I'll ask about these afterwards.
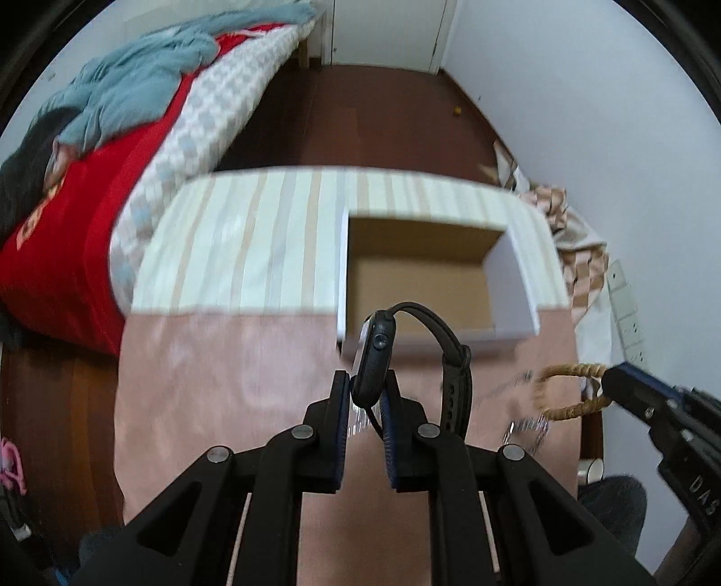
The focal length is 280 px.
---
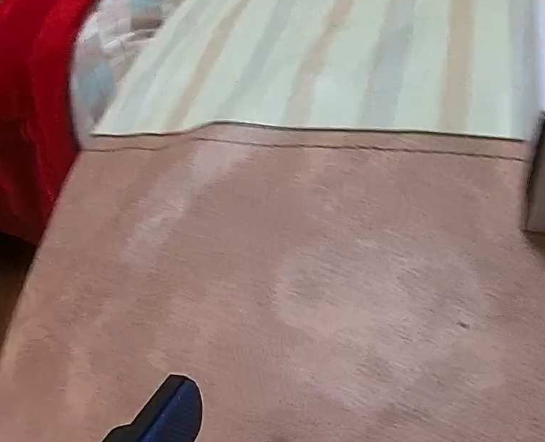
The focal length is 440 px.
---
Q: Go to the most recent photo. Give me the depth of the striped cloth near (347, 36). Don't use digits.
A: ten inches
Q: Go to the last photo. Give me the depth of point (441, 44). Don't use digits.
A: nine inches
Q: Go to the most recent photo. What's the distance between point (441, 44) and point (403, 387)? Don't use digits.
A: seven inches
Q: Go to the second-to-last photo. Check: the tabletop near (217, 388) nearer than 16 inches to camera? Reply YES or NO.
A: YES
